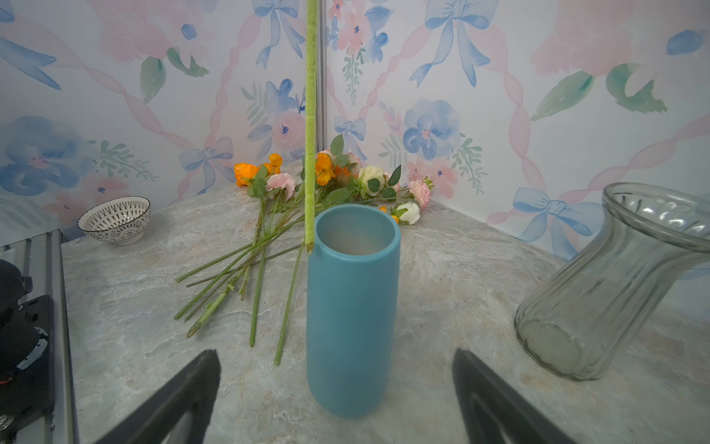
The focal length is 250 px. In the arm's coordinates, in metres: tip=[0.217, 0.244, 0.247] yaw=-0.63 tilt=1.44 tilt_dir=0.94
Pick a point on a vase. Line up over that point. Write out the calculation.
Vase: pixel (351, 326)
Going straight down, the gripper lands: below the image
Offset right in the image ≈ 0.015 m
Offset up in the image ≈ 0.071 m
Image right, in the arm's axes = (cos(yaw), sin(yaw)) = (cos(-0.63), sin(-0.63)) = (0.808, -0.589)
Image up, in the arm's axes = (-sin(yaw), cos(yaw)) = (0.589, 0.808)
Move = offset right * image right + offset up * image up = 0.015 * (0.808, -0.589) + 0.071 * (0.589, 0.808) = (0.054, 0.049) m
New position = tip + move = (0.217, 0.244) + (0.054, 0.049) = (0.271, 0.293) m
Distance to move = sqrt(0.054^2 + 0.049^2) = 0.073 m
Already lined up (within 0.02 m)? 0.073 >= 0.02, so no
